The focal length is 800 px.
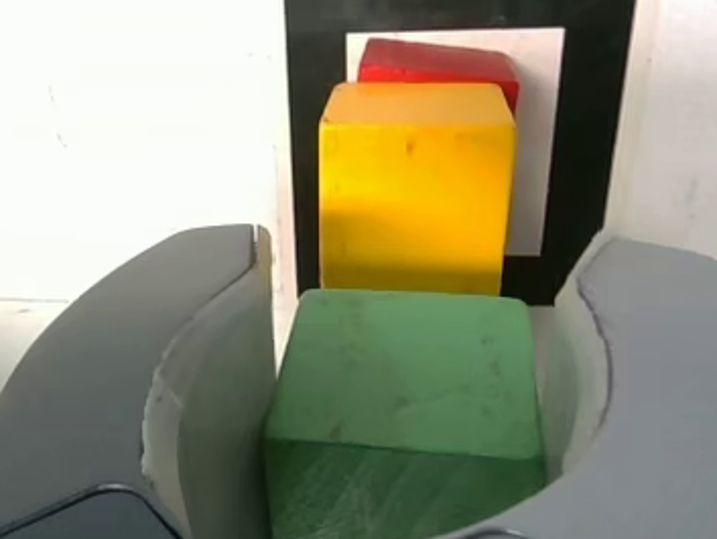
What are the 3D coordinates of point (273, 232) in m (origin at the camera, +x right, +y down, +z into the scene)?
(-0.029, -0.012, 0.266)

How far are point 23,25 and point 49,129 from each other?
0.109 feet

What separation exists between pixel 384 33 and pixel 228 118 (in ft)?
0.18

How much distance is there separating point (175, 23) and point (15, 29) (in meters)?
0.05

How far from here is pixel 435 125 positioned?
16.6 cm

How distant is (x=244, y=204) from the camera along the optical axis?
26.2 cm

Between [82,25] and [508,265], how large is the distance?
0.15 metres

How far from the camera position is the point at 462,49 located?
234mm

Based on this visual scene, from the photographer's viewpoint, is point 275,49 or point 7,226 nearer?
point 275,49

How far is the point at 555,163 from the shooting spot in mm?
250

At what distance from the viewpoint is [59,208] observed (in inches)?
10.51

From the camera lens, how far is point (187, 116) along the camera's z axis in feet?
0.82

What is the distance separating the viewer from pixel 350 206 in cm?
17.3

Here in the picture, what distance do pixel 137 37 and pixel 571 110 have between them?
0.434 feet

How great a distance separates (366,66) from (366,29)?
0.120 ft

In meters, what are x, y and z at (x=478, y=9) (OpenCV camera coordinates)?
(0.033, -0.073, 0.233)

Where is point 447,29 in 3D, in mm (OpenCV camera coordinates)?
(25, -69, 235)

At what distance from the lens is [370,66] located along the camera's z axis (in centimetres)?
20.4

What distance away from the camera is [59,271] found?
278 millimetres

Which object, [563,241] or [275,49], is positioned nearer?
[275,49]
